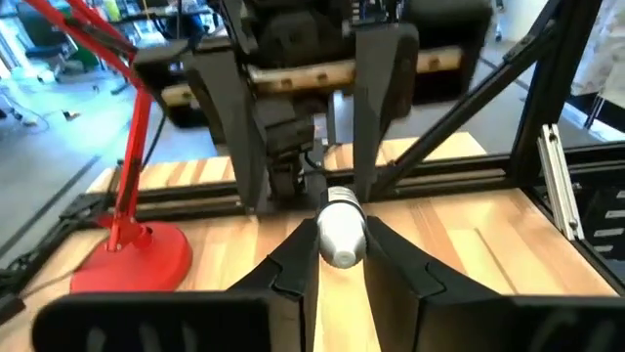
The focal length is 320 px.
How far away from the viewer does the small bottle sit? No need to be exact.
Roughly 0.10 m.
